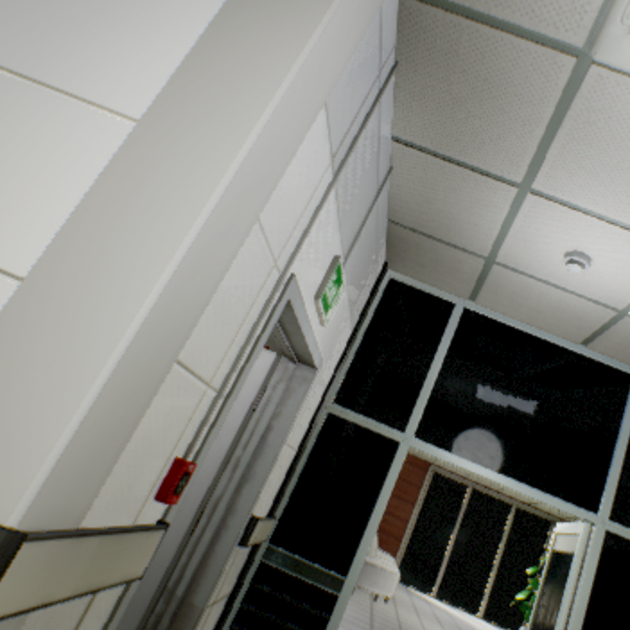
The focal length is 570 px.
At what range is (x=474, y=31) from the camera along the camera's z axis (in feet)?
7.28

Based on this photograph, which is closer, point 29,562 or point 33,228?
point 29,562

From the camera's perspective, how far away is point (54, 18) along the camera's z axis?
69.3 inches

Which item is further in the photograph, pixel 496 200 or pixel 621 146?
pixel 496 200

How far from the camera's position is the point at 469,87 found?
251 centimetres

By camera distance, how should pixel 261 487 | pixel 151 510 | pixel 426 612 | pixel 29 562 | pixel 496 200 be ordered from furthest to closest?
pixel 426 612, pixel 261 487, pixel 496 200, pixel 151 510, pixel 29 562

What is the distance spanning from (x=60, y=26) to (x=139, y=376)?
1046mm

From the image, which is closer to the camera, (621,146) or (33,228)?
(33,228)

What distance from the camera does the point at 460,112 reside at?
270 centimetres

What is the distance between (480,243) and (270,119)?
252 cm

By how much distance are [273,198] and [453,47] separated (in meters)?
1.14

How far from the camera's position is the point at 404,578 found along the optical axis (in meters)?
16.2

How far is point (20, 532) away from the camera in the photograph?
1.30 metres

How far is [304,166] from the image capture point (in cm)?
207

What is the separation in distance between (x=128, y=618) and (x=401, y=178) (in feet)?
9.59

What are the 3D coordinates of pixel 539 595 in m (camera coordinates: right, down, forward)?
(1.96, 2.42, 4.85)

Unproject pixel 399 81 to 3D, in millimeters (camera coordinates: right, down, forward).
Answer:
(420, -1145, 2717)

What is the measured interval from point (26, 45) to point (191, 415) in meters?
1.20

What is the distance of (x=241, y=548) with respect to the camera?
3.89 m

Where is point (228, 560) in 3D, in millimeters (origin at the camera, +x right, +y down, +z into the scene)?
(-464, 1421, 3579)

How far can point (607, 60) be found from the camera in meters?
1.97

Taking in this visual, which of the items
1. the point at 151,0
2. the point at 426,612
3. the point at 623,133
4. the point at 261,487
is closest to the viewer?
the point at 151,0

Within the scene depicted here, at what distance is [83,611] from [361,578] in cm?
997
